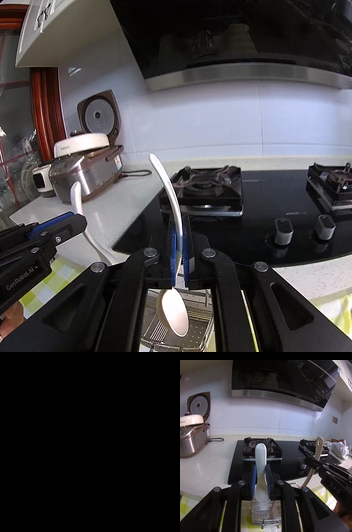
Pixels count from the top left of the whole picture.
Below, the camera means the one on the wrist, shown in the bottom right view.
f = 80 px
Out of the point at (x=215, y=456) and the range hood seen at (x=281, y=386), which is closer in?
The point at (x=215, y=456).

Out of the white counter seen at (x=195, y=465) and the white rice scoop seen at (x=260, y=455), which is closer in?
The white rice scoop.

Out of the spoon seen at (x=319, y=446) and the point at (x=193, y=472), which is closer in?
The spoon seen at (x=319, y=446).

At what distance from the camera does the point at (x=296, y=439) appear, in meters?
Around 0.822 meters.

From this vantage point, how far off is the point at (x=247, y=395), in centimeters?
Around 53.7 centimeters.

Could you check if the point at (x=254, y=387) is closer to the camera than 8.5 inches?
Nope.

